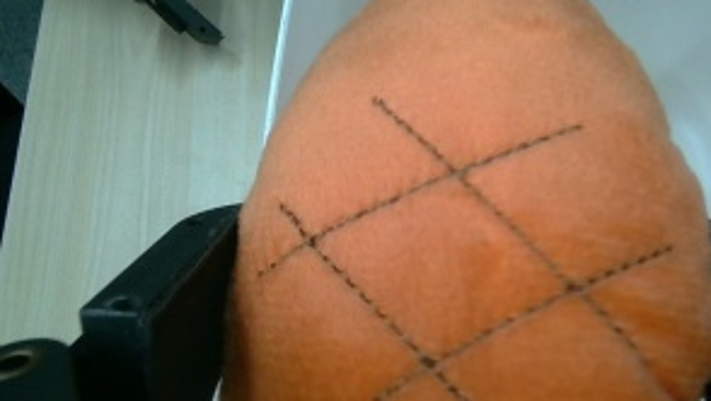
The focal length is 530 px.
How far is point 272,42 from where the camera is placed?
1.044 ft

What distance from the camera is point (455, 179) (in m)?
0.060

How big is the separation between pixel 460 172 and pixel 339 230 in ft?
0.052

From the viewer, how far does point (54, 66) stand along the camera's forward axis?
1.101 ft

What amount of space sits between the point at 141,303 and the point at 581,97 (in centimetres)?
5.9

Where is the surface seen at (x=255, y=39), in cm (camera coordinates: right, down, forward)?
(-6.0, -9.7, 32.0)

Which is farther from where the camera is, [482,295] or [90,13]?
[90,13]

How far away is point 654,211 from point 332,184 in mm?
38

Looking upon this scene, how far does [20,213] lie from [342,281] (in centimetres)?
30.6

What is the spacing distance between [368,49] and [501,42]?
18 mm

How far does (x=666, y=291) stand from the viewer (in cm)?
5.8

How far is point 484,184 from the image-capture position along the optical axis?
0.059m

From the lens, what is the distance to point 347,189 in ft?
0.209

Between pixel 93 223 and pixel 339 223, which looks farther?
pixel 93 223

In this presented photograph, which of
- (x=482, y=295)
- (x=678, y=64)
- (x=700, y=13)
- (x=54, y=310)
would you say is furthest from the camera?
(x=54, y=310)

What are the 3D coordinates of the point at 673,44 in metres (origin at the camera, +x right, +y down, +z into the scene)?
(0.139, -0.068, 0.219)

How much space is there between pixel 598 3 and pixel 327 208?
186 mm

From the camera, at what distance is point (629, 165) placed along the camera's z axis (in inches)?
2.33

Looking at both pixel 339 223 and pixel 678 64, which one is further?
pixel 678 64

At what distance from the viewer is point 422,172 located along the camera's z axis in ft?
0.202

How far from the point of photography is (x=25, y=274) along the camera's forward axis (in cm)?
29.3

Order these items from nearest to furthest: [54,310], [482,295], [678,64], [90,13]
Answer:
[482,295] → [678,64] → [54,310] → [90,13]

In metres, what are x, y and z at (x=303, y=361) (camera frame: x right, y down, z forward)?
(-0.006, 0.019, 0.062)
